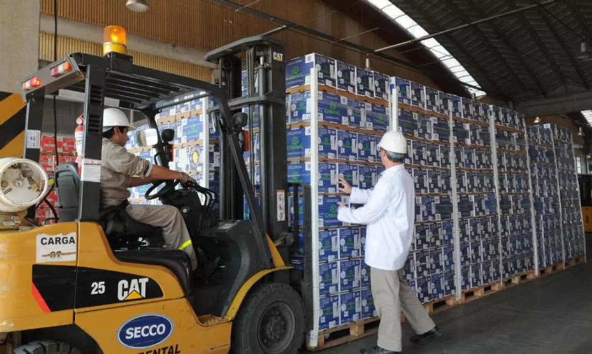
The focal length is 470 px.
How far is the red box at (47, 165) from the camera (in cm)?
750.4
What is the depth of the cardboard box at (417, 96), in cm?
637.1
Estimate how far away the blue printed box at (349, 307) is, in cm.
510.9
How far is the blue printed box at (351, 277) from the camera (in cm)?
512.1
